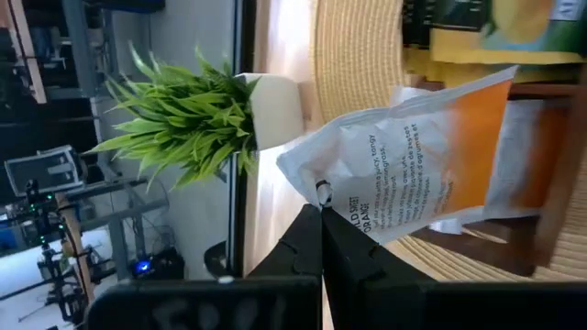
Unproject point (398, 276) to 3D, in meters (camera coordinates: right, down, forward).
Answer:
(0.021, 0.022, 0.060)

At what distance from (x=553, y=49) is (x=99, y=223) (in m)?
3.297

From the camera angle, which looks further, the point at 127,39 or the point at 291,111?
the point at 127,39

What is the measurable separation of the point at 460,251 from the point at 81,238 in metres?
3.232

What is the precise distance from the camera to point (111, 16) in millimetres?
2376

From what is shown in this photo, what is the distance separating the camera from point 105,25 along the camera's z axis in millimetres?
2388

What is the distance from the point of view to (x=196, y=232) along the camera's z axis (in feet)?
9.002

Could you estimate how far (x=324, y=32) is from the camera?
0.259m

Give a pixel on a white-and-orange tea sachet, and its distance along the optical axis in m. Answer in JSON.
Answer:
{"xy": [431, 157], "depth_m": 0.102}

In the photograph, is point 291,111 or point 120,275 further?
point 120,275

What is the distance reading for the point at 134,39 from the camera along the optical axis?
2744 millimetres

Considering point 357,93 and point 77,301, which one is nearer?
point 357,93

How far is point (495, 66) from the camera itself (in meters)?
0.120

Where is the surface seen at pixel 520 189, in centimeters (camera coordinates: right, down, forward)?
(11.2, 1.1, 14.6)

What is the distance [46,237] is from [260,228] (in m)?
3.294

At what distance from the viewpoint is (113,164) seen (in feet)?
13.867

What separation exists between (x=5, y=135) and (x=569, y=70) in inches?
168.34

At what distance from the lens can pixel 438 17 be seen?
0.382 ft
